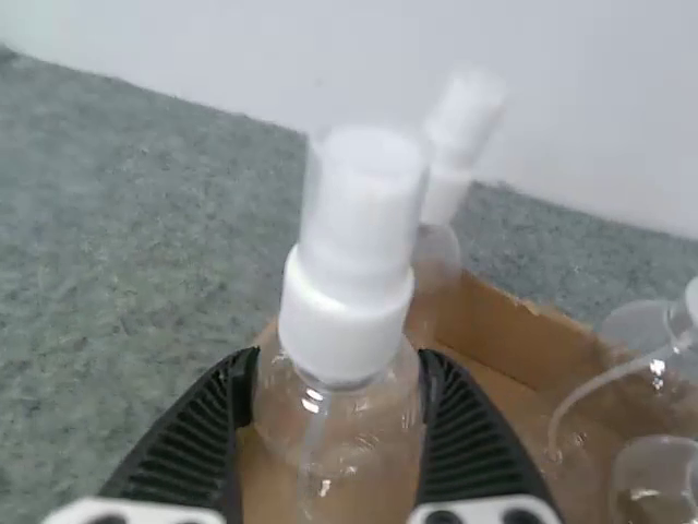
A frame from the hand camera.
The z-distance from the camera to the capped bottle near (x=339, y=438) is 5 inches.
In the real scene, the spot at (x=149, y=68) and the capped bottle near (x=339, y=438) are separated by 19 inches, point to point.
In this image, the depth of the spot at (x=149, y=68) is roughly 19 inches.
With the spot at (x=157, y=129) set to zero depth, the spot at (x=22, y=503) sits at -9 inches.
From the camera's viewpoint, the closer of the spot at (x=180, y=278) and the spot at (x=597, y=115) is the spot at (x=180, y=278).
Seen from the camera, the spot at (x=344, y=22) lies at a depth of 16 inches.
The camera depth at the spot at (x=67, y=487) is 9 inches.
